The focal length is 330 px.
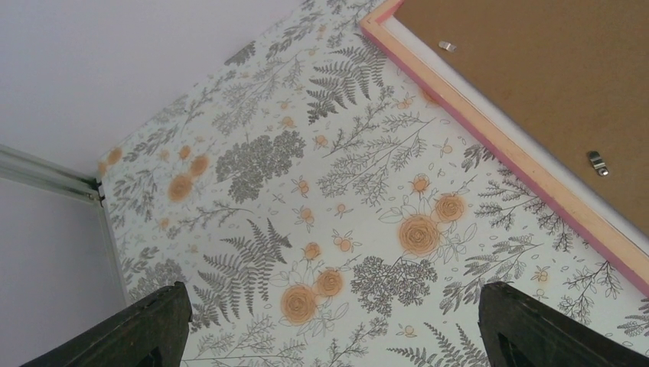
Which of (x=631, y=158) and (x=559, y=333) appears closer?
(x=559, y=333)

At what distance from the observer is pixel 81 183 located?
0.536m

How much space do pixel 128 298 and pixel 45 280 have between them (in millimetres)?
95

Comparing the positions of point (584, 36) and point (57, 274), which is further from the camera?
point (57, 274)

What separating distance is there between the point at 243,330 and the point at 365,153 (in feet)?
0.790

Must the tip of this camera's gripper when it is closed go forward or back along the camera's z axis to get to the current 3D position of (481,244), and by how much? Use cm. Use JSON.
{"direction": "forward", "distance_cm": 22.0}

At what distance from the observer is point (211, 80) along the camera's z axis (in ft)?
1.684

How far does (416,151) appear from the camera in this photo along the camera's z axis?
1.203ft

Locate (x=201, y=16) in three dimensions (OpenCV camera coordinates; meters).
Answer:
(-0.170, -0.227, 0.449)

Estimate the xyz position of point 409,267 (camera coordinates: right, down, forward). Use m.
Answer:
(0.083, 0.085, 0.329)

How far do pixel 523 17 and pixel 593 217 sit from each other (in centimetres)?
22.8

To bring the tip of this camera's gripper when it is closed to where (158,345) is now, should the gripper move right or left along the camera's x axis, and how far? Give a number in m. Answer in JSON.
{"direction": "left", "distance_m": 0.043}

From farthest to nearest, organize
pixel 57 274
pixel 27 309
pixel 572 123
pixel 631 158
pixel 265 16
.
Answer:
1. pixel 265 16
2. pixel 57 274
3. pixel 27 309
4. pixel 572 123
5. pixel 631 158

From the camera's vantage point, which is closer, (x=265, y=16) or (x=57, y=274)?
(x=57, y=274)

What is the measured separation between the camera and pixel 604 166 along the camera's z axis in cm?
29.7

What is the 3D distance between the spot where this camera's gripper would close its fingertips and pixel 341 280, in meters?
0.261

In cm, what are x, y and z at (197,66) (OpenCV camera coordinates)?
(-19.6, -17.8, 50.4)

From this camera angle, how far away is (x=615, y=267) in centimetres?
27.6

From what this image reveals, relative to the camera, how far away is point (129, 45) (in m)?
0.430

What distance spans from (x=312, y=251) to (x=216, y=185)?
0.166 m

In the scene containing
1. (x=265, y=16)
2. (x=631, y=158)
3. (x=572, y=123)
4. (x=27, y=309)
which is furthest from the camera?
(x=265, y=16)

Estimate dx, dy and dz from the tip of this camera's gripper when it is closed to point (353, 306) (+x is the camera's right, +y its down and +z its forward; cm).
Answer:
(2.6, 9.0, 23.9)

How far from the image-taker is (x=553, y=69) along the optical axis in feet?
1.114

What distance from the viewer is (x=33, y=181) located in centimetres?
47.4

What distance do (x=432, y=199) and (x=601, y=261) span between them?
0.148 m

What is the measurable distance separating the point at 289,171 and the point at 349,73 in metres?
0.150

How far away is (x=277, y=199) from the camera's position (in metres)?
0.404
